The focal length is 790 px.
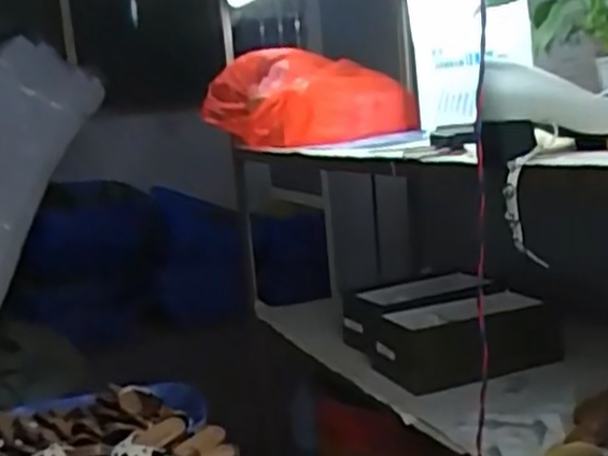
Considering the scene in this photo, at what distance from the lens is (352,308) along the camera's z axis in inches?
62.17

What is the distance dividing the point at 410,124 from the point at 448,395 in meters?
0.544

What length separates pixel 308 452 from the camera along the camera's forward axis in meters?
1.799

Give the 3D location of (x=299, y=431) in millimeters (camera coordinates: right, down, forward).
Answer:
(-10, 468, 1823)

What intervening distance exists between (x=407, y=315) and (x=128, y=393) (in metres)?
1.105

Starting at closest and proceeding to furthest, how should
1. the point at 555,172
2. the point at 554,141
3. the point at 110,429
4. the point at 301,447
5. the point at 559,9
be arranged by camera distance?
1. the point at 555,172
2. the point at 554,141
3. the point at 559,9
4. the point at 301,447
5. the point at 110,429

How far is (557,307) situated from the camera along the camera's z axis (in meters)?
1.389

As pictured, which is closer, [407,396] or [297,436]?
[407,396]

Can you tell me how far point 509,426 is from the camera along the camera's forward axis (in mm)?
1095

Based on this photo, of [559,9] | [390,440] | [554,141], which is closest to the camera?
[554,141]

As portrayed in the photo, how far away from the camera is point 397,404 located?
1248mm

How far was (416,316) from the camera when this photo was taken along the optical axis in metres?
1.415

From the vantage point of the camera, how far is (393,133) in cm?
157.1

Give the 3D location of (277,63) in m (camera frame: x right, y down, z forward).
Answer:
(-0.059, -0.362, 1.752)

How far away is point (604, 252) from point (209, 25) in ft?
3.279

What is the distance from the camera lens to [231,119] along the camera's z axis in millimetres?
1721

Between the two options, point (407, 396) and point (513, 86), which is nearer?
point (513, 86)

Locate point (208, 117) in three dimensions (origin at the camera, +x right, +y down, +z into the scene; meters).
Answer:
(-0.217, -0.250, 1.809)

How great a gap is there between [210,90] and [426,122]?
1.609 feet

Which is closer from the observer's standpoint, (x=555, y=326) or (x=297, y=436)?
(x=555, y=326)

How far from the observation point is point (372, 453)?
158.7cm

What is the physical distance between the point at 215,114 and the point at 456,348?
0.804 meters

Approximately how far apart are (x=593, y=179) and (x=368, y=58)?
1.877m
